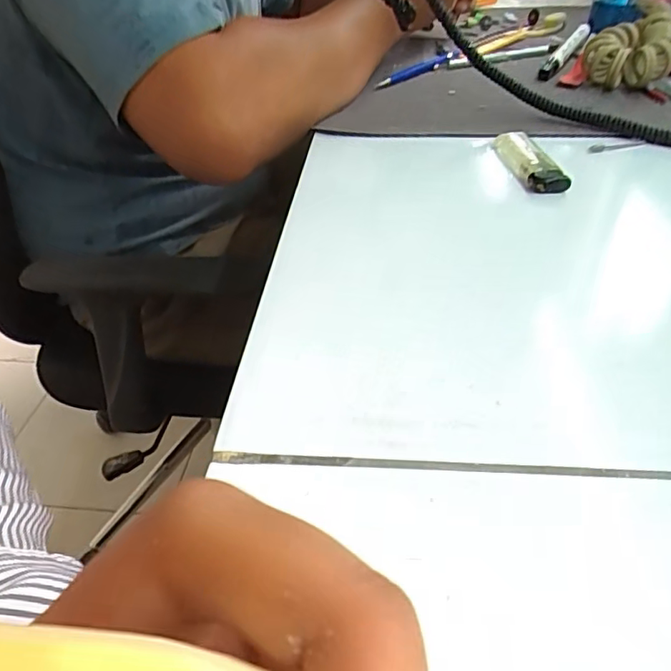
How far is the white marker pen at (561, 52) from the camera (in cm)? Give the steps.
Opposite edges: (590, 26), (538, 80)
Actual size parallel to the image plane ~ 7.2 cm
Size in pixels = sqrt((590 - 538)**2 + (80 - 26)**2) = 75 px
Focal length ~ 550 px
Depth = focal length * actual size / size in pixels = 550 * 7.2 / 75 = 52.8 cm
